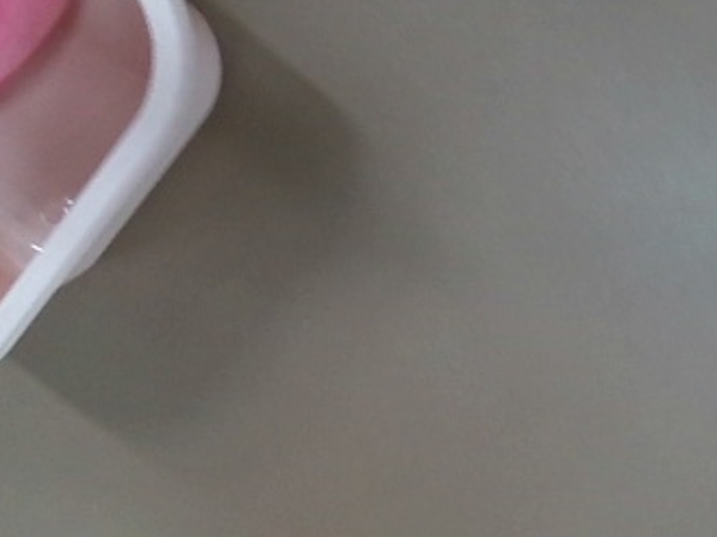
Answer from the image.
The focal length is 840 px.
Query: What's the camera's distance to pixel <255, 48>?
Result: 0.490 m.
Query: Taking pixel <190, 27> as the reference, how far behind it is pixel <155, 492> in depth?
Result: 0.194 m.
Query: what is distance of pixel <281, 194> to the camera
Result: 0.504 m.
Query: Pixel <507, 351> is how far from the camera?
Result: 0.502 m.
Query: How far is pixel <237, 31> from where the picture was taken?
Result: 0.489 m.
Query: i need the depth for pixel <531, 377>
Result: 0.502 m.
